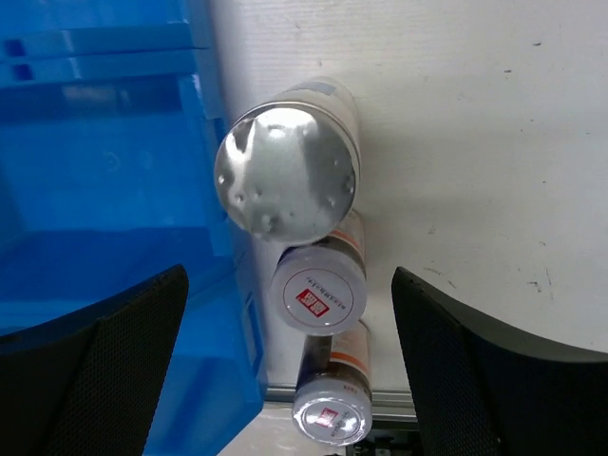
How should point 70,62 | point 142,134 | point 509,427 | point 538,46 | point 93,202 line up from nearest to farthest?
point 509,427 → point 70,62 → point 538,46 → point 142,134 → point 93,202

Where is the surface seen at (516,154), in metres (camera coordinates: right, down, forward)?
(0.156, -0.058, 0.270)

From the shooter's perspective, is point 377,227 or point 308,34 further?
point 377,227

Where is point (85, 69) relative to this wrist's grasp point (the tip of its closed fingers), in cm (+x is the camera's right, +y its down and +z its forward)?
(-9.9, -9.6, 2.8)

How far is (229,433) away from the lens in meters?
0.322

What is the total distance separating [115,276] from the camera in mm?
271

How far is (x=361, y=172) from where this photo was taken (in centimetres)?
29.2

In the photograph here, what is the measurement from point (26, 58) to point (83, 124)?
13.4 centimetres

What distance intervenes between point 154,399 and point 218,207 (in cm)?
16.0

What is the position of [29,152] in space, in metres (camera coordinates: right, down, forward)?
(-0.238, -0.070, 0.319)

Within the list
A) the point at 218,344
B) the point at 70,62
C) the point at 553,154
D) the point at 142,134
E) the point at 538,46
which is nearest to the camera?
the point at 70,62

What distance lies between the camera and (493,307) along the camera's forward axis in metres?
0.327

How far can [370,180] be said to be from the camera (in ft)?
0.963

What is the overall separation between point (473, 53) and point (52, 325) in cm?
27.5

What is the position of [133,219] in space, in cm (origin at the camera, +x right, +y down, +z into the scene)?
(-15.4, -1.2, 33.5)

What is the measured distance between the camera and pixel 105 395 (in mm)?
89

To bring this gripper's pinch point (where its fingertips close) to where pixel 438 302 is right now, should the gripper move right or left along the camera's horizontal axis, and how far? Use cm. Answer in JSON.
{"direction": "right", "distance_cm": 4.4}

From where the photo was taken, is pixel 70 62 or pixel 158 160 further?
pixel 158 160

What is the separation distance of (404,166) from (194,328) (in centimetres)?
26.0

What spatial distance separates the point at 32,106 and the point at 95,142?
0.055 m

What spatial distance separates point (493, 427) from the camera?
71 millimetres

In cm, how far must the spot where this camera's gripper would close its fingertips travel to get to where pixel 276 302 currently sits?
9.4

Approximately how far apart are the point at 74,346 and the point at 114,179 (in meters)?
0.278

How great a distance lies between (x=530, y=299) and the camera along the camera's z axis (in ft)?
1.048

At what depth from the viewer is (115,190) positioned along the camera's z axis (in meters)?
0.324

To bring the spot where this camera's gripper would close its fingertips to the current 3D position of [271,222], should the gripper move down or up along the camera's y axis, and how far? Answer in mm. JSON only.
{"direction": "up", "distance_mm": 21}

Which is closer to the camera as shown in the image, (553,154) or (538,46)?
(538,46)
